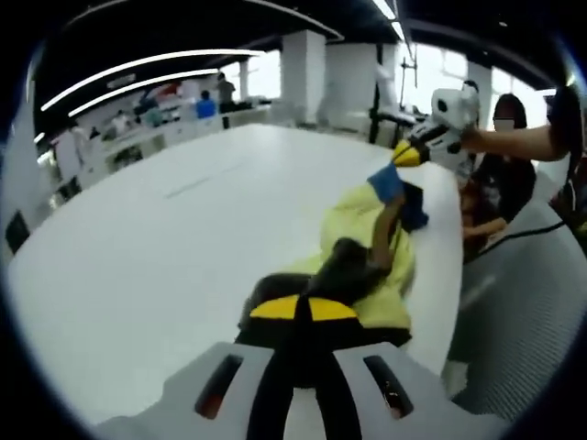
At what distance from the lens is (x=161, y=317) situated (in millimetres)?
158

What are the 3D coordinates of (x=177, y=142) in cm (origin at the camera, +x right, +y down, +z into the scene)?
(-141.9, -83.1, 179.2)

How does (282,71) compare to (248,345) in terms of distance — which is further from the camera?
(282,71)

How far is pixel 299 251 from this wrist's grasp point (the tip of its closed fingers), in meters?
0.133

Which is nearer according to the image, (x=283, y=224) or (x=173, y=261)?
(x=173, y=261)

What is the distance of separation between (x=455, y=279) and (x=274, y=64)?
5805mm

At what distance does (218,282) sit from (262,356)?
0.179 metres

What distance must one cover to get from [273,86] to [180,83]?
3112mm

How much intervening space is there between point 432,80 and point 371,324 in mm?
4878

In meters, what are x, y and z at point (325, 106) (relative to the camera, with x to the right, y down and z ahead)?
(0.587, -2.662, 4.245)

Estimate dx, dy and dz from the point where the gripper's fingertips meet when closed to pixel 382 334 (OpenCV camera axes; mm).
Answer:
(70, 48, 5)

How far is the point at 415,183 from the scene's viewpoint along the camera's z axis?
44.5 centimetres

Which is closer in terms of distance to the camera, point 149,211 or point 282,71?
point 149,211

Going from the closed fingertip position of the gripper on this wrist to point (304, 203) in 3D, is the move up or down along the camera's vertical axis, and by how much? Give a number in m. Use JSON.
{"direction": "up", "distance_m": 0.071}

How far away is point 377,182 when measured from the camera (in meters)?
0.289

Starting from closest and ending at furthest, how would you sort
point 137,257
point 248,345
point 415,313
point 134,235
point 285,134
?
point 248,345 < point 415,313 < point 137,257 < point 134,235 < point 285,134

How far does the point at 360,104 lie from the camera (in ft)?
13.048

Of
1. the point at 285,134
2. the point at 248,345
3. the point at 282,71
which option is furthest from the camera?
the point at 282,71

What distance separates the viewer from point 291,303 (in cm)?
10.1

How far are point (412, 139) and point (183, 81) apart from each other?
268.41 inches

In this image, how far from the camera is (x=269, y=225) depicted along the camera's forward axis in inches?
11.87

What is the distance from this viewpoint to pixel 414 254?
22.4 cm

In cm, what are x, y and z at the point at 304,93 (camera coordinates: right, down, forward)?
(6.0, -262.0, 363.6)

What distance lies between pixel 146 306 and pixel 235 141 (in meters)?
0.755

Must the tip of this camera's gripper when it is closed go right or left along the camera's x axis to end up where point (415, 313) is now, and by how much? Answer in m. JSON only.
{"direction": "right", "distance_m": 0.132}

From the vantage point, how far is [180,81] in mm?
4111

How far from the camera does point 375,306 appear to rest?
0.144 meters
